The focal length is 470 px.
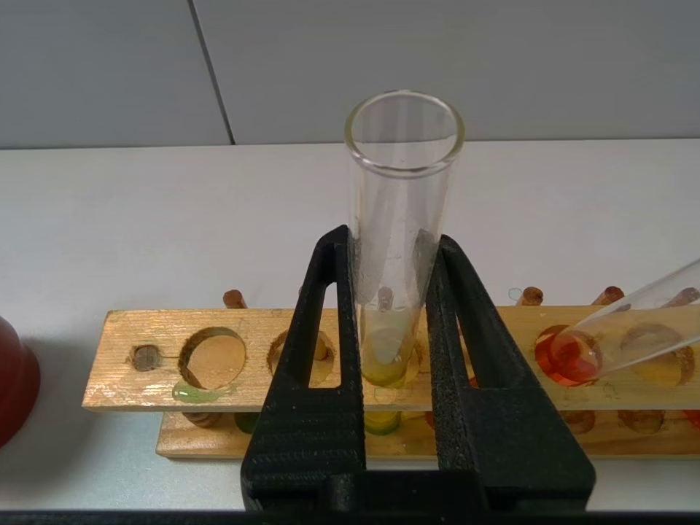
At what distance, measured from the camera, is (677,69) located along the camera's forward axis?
29.6 centimetres

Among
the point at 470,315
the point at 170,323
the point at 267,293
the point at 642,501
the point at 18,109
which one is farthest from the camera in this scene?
the point at 18,109

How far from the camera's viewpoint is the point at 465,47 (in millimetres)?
283

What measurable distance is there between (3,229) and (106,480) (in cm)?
19.4

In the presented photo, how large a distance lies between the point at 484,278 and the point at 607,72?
15.7 centimetres

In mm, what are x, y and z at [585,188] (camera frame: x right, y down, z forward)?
(159, -50, 316)

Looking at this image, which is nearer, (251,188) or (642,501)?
(642,501)

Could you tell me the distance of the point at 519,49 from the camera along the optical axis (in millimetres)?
284

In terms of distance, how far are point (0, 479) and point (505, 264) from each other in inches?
11.30

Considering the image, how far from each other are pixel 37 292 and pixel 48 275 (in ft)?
0.040

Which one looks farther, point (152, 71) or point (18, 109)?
point (18, 109)

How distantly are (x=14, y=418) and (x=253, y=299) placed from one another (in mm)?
130

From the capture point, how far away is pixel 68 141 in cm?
34.8

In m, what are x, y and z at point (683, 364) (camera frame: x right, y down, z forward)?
(0.112, 0.034, 0.158)

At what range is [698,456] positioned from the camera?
215 mm

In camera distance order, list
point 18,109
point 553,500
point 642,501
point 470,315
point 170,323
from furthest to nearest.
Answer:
1. point 18,109
2. point 642,501
3. point 170,323
4. point 470,315
5. point 553,500

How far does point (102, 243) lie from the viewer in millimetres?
300

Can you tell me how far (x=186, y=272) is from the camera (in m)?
0.286

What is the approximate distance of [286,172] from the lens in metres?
0.332

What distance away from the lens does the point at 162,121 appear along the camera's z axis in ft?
1.087

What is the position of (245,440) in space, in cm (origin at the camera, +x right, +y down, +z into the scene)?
(-4.8, 8.2, 21.6)

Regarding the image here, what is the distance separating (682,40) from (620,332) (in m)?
0.230

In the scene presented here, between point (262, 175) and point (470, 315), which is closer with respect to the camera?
point (470, 315)
